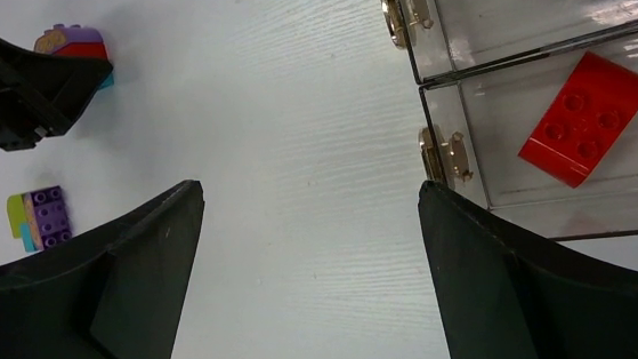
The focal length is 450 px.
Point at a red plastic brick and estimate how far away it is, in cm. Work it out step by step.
Position in the image: (603, 95)
Endpoints: (550, 174), (621, 66)
Size in the image = sqrt((621 - 550)^2 + (174 - 66)^2) = 129 px
Real size: about 5.9 cm
Distance = focal length * real size / size in the image = 450 * 5.9 / 129 = 20.6 cm
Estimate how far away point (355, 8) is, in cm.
28.2
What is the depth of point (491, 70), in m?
0.220
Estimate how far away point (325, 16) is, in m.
0.293
